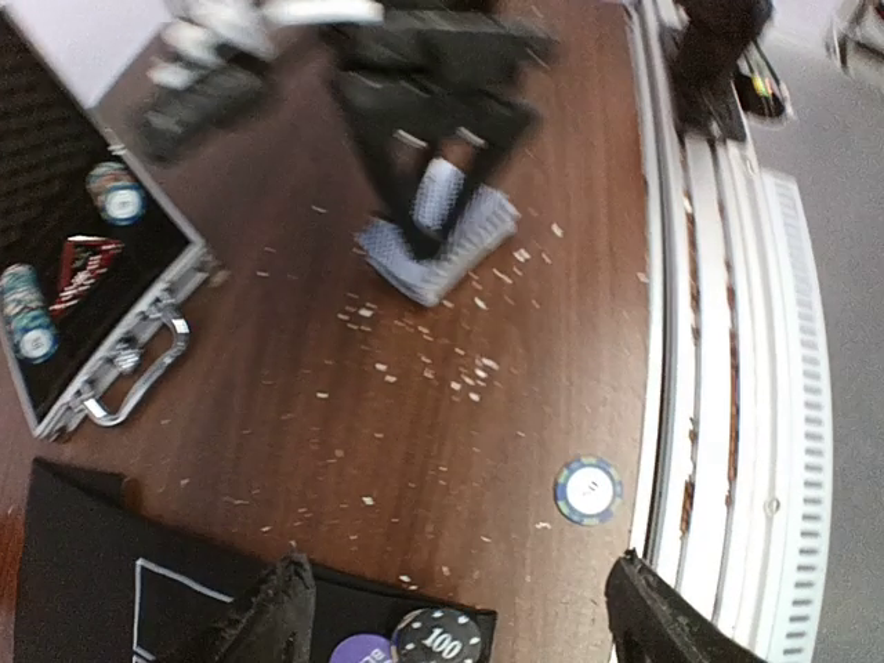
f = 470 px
gripper to the blue-green poker chip at [587, 482]: go left or go right? Tell me briefly.
Answer:
Right, as far as I can tell.
Give the along-axis distance from the fingertip plane to the blue-green poker chip at [587, 482]. Report lengths in m. Tell me briefly.
Answer:
0.136 metres.
